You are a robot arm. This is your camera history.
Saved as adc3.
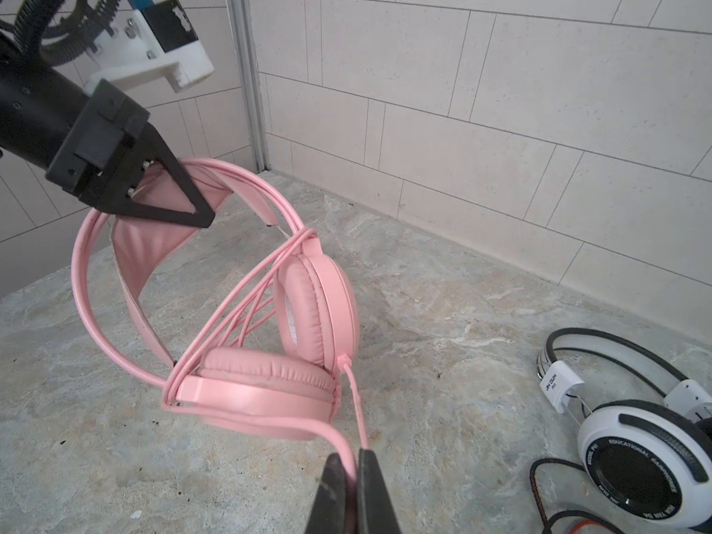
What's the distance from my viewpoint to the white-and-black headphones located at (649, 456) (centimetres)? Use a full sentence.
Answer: The estimated depth of the white-and-black headphones located at (649, 456) from the camera is 26.0 cm.
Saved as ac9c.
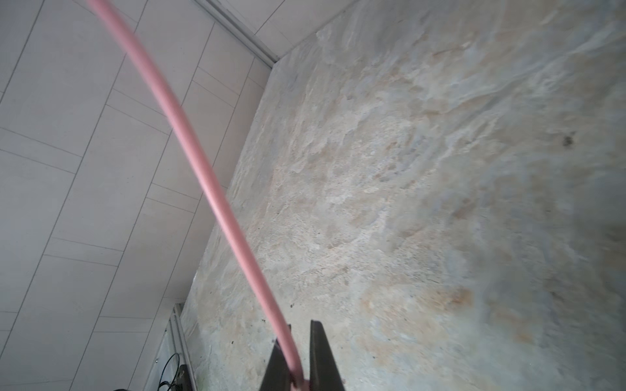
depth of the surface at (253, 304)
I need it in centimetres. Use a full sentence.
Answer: The image puts the surface at (253, 304) at a depth of 34.5 cm.
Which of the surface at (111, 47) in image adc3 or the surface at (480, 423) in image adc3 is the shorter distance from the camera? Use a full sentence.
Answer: Comparing the surface at (111, 47) in image adc3 with the surface at (480, 423) in image adc3, the nearer to the camera is the surface at (111, 47) in image adc3.
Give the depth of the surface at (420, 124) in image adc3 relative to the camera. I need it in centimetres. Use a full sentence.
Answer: The image puts the surface at (420, 124) in image adc3 at a depth of 59.6 cm.
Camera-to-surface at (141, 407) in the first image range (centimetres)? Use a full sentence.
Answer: The surface at (141, 407) in the first image lies at roughly 35.5 cm from the camera.
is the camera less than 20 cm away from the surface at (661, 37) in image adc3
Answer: Nope.
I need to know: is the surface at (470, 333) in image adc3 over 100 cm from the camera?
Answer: Nope.
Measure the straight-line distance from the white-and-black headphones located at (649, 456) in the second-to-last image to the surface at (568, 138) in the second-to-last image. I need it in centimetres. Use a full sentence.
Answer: The 3D distance between the white-and-black headphones located at (649, 456) in the second-to-last image and the surface at (568, 138) in the second-to-last image comes to 39.8 cm.
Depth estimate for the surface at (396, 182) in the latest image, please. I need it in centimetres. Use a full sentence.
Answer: From where the picture was taken, the surface at (396, 182) in the latest image is about 22.2 cm away.
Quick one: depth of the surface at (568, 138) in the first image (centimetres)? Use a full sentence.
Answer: The z-distance from the camera to the surface at (568, 138) in the first image is 48.3 cm.
